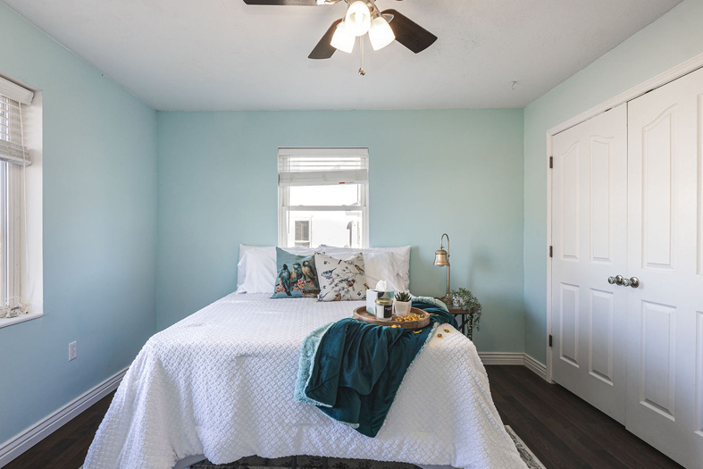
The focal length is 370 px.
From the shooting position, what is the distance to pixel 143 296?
3.28 meters

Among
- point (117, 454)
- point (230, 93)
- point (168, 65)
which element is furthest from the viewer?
point (230, 93)

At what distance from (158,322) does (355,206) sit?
2.26 meters

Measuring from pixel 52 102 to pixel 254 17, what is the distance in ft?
4.60

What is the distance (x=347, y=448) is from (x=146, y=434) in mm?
915

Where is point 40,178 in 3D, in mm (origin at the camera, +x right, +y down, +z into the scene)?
(-1893, -340, 2147)

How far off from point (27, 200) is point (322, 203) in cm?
229

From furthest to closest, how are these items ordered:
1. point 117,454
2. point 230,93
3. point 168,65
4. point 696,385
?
point 230,93 > point 168,65 > point 696,385 > point 117,454

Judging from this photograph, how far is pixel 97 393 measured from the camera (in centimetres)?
261

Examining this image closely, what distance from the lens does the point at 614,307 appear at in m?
2.55

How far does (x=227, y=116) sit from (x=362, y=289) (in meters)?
2.17

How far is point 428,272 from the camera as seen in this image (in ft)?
11.9

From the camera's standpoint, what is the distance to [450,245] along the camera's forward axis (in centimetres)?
363

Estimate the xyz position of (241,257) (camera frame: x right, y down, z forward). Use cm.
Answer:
(-106, 23, 345)

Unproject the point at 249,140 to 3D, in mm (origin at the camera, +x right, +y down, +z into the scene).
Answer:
(-1013, -918, 3597)

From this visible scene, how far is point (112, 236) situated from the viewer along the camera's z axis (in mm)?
2843

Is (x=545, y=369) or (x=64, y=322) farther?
(x=545, y=369)

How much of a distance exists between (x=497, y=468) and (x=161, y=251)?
3.28 m

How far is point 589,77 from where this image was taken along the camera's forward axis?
280 cm

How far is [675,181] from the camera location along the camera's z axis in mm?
2117

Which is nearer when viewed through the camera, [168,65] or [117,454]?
[117,454]

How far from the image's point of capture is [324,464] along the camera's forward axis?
5.77ft

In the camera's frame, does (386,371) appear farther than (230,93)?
No
